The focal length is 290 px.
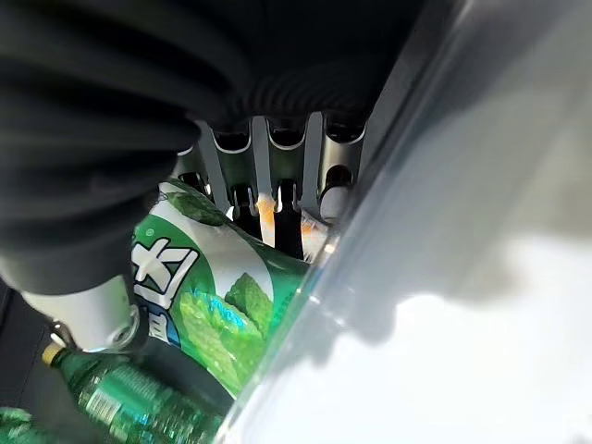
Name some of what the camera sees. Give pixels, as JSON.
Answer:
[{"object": "green can", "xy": [221, 305]}]

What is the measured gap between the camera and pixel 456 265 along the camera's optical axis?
0.116 m

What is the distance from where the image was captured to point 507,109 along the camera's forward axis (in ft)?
0.388

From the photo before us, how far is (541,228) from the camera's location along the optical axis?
10.6 centimetres

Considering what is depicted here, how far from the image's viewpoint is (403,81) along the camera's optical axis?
0.447 ft

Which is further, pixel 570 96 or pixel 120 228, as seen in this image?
pixel 570 96

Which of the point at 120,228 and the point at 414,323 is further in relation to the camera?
the point at 414,323

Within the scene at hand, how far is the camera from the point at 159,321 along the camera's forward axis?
94mm

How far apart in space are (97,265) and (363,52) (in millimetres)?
74

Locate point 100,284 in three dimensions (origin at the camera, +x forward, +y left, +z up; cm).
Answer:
(7.2, 4.4, -1.2)

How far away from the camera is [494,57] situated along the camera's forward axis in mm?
122

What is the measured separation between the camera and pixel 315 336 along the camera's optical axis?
132 mm

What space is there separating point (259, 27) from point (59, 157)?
0.135 ft

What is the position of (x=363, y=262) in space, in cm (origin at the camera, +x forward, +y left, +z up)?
(12.7, -3.5, -1.1)

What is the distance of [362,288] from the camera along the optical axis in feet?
0.418

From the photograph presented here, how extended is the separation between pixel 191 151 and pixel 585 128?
156mm

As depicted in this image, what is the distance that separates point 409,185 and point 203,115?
0.320 feet
